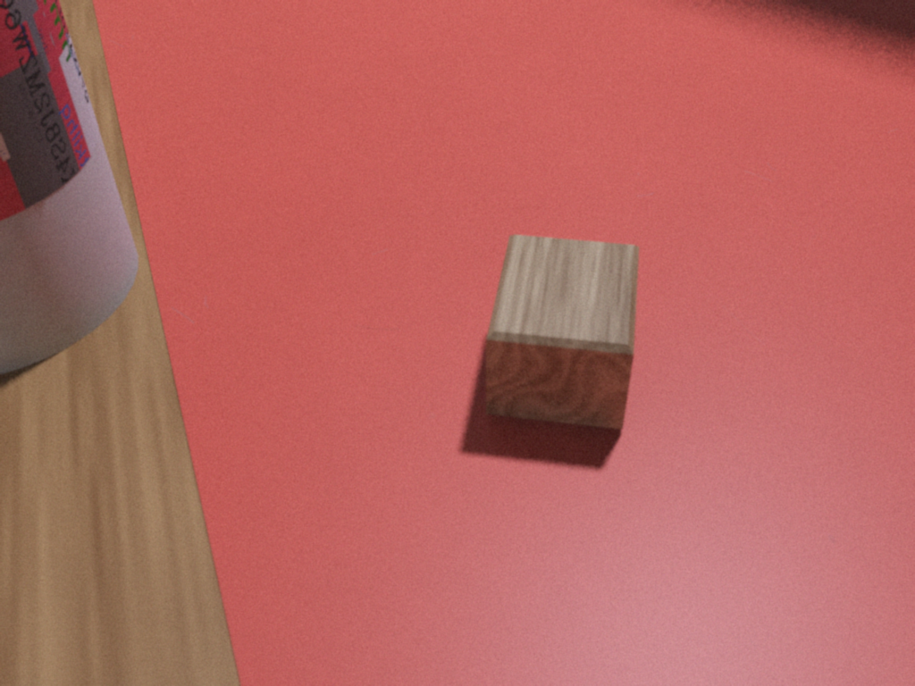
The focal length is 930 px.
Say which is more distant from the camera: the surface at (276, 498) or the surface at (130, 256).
The surface at (130, 256)
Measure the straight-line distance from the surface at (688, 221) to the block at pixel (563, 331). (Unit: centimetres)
Roughly 9.1 centimetres
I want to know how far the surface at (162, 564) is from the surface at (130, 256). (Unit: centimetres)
Roughly 9.8 centimetres
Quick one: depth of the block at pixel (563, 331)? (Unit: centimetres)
Roughly 19.6 centimetres
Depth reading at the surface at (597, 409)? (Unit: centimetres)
Roughly 20.5 centimetres
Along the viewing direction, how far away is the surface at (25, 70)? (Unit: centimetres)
Roughly 19.7 centimetres
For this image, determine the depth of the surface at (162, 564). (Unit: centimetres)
Roughly 18.6 centimetres
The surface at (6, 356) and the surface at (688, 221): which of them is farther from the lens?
The surface at (688, 221)
